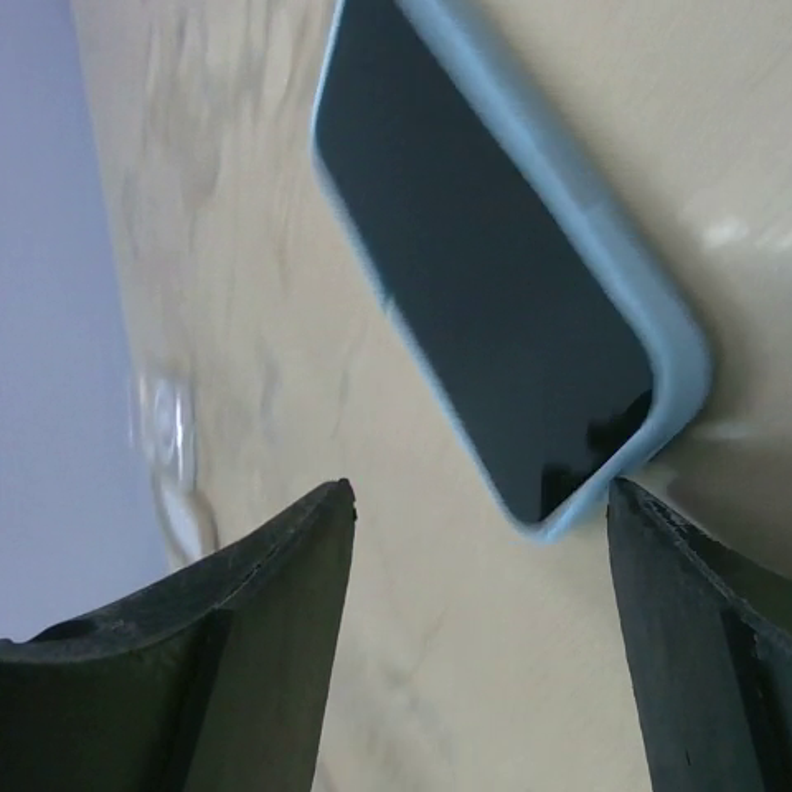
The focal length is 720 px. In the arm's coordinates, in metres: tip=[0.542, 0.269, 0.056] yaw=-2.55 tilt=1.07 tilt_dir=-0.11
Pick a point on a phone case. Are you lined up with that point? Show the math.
Phone case: pixel (461, 40)
Spot straight below the gripper: (562, 508)
Gap right in the image ≈ -0.029 m
Gap up in the image ≈ 0.102 m
Image right, in the arm's axes = (cos(yaw), sin(yaw)) = (cos(-2.55), sin(-2.55)) = (-0.830, -0.558)
Image up, in the arm's axes = (-sin(yaw), cos(yaw)) = (0.558, -0.830)
Move = gap right * image right + gap up * image up = -0.029 * (-0.830, -0.558) + 0.102 * (0.558, -0.830) = (0.081, -0.068) m
New position = tip + move = (0.542, 0.269) + (0.081, -0.068) = (0.623, 0.201) m
Length of the move = sqrt(0.081^2 + (-0.068)^2) = 0.106 m
Lined up (within 0.02 m)? 0.106 >= 0.02, so no
